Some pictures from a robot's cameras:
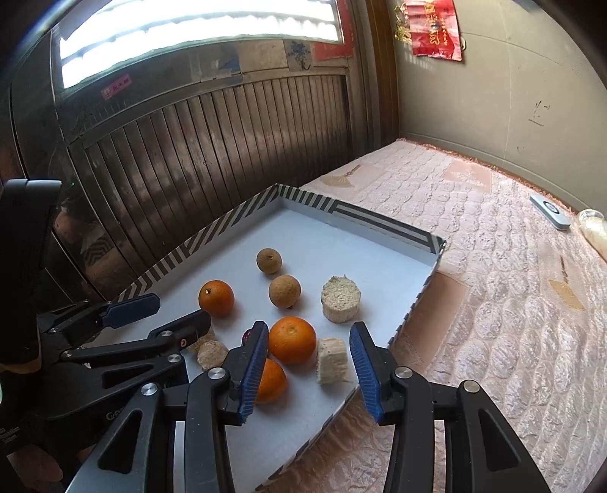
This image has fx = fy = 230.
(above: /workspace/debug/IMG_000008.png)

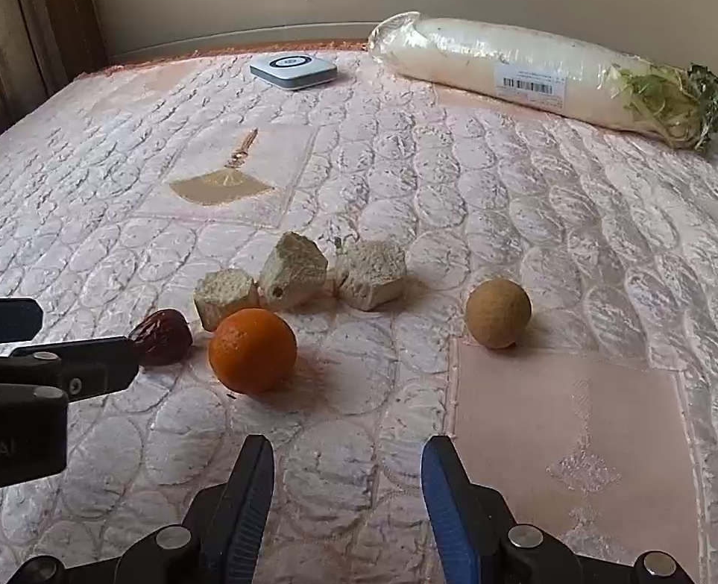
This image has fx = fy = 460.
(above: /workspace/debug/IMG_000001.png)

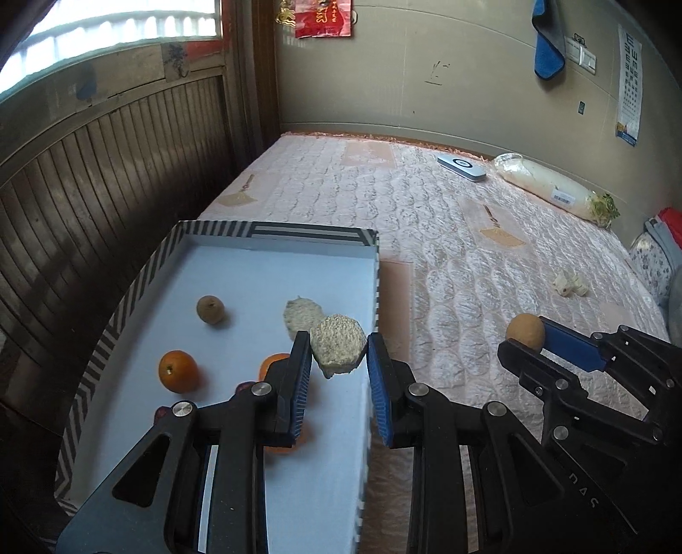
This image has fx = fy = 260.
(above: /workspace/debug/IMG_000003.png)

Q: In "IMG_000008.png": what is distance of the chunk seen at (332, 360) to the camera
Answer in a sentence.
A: The z-distance from the camera to the chunk seen at (332, 360) is 13.4 centimeters.
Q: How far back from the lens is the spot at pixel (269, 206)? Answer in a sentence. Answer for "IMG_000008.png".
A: The spot at pixel (269, 206) appears at a camera distance of 30.5 centimeters.
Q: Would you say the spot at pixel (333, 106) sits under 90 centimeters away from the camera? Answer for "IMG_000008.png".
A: yes
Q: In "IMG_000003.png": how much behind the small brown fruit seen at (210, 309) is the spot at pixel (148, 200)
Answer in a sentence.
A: The depth gap between the small brown fruit seen at (210, 309) and the farther spot at pixel (148, 200) is 14.2 centimeters.
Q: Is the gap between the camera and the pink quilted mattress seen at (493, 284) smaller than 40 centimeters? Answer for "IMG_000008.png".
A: yes
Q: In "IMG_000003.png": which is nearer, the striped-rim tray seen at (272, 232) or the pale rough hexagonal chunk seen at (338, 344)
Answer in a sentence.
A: Checking the striped-rim tray seen at (272, 232) against the pale rough hexagonal chunk seen at (338, 344), the one with less depth is the pale rough hexagonal chunk.
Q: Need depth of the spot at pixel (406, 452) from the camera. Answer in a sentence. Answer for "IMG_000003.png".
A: The camera is separated from the spot at pixel (406, 452) by 14.5 centimeters.
